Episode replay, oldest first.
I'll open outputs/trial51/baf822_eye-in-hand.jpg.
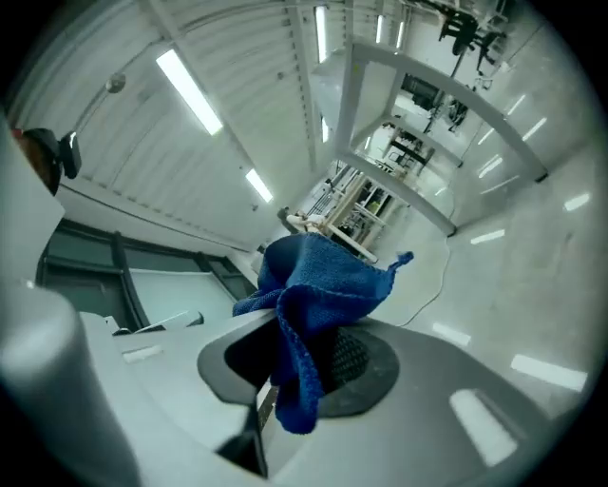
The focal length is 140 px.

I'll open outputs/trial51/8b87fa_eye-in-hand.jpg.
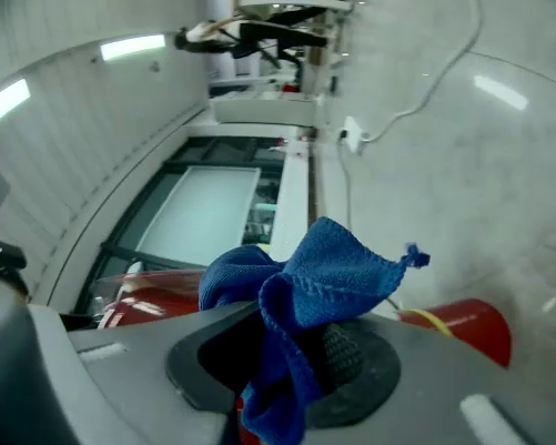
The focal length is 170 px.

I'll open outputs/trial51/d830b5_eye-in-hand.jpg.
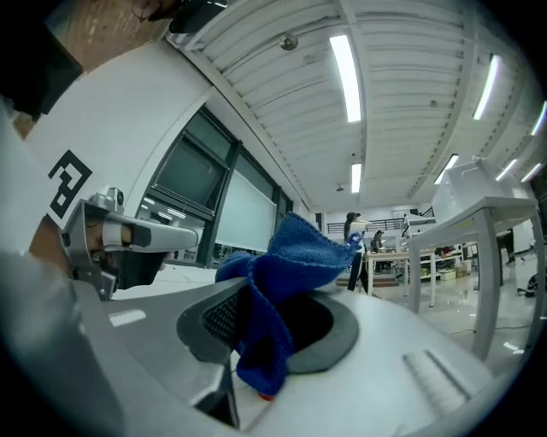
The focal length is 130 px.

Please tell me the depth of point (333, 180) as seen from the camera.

around 3.19 metres

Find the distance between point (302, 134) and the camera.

around 2.10 metres

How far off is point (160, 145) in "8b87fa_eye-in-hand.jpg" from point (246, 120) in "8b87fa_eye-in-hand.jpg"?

around 1.52 metres

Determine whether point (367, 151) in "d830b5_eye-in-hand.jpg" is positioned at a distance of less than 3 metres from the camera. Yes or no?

yes

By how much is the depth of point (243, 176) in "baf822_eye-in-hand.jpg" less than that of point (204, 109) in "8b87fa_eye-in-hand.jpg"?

0.71 metres

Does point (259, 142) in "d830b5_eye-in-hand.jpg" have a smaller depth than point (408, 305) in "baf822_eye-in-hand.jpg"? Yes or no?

no

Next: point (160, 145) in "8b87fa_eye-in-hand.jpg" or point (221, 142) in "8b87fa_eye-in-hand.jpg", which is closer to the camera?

point (160, 145) in "8b87fa_eye-in-hand.jpg"

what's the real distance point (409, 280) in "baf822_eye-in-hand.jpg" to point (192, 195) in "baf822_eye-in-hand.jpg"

around 2.94 metres

